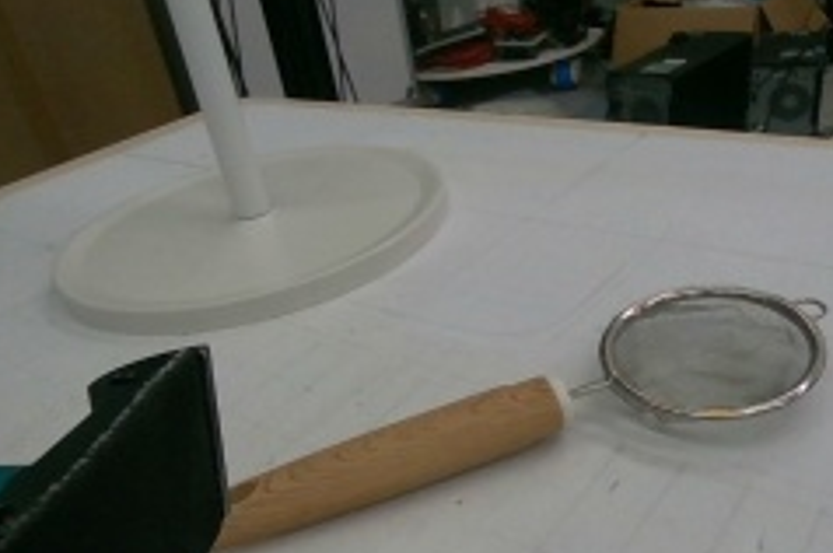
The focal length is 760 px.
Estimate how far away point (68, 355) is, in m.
0.33
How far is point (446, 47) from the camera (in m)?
2.99
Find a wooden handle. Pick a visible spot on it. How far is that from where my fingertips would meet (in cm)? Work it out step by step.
Where the fingertips would meet: pixel (536, 393), depth ≈ 11.2 cm
Wooden handle: pixel (477, 428), depth ≈ 22.1 cm
Forward = object depth − fingertip depth = 22.1 − 11.2 = 10.9 cm
Right of the fingertips ≈ -0.8 cm
Down from the fingertips ≈ 1.7 cm
Total distance = √(forward² + right² + down²) = √(10.9² + (-0.8)² + 1.7²) = 11.1 cm
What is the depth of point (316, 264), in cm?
34.6
